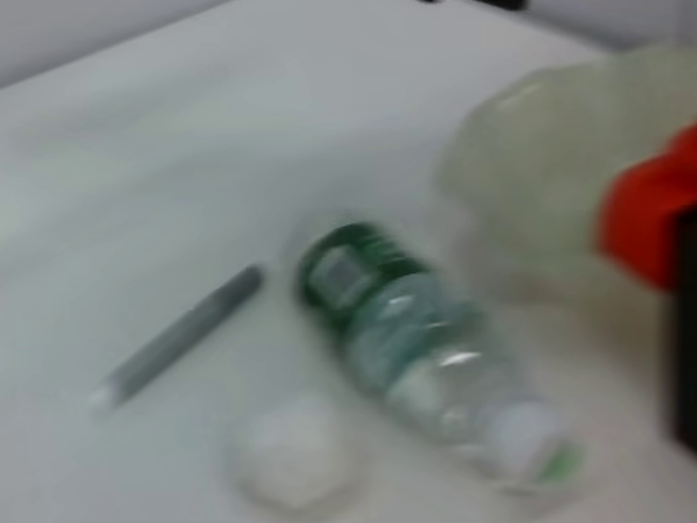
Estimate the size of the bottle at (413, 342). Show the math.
Actual span ≈ 15.5 cm
Edges: (303, 253), (573, 472)
Span in pixels = √((573 − 303)² + (472 − 253)²) = 348 px
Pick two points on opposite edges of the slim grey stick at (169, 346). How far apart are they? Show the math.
Actual span ≈ 11.9 cm
Edges: (97, 406), (261, 271)
Span in pixels = √((261 − 97)² + (406 − 271)²) = 212 px
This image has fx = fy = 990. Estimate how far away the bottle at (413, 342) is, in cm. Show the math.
Distance from the camera = focal length × actual span / span in pixels = 990 × 15.5 / 348 = 44.1 cm
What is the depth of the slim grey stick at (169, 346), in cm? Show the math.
Distance from the camera = focal length × actual span / span in pixels = 990 × 11.9 / 212 = 55.6 cm
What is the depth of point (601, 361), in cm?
45.0
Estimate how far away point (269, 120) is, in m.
0.721
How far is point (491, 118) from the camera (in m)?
0.543
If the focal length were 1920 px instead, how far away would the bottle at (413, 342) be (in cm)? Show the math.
Distance from the camera = focal length × actual span / span in pixels = 1920 × 15.5 / 348 = 85.5 cm
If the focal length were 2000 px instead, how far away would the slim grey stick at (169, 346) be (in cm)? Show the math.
Distance from the camera = focal length × actual span / span in pixels = 2000 × 11.9 / 212 = 112.3 cm
